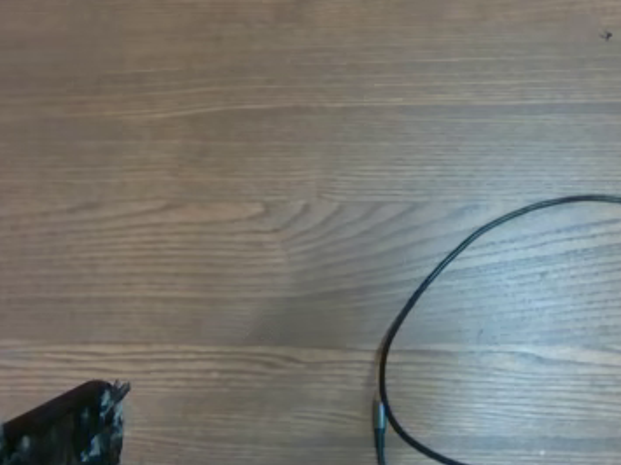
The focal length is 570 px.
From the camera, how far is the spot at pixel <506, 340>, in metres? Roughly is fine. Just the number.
0.45

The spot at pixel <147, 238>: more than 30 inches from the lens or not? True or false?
False.

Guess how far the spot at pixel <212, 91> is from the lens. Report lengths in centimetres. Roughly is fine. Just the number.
54

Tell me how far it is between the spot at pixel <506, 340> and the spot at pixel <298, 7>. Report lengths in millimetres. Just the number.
358

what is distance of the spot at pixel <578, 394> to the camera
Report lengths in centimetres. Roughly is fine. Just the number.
43

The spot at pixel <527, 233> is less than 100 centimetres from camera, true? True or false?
True.

